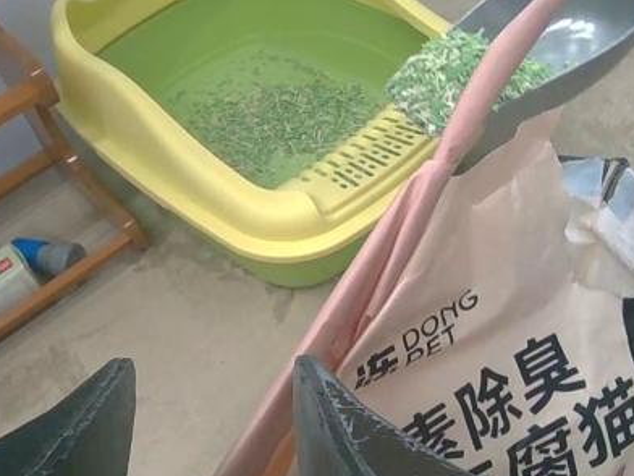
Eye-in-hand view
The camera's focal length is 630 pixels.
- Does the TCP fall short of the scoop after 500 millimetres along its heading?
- No
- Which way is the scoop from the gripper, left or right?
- Right
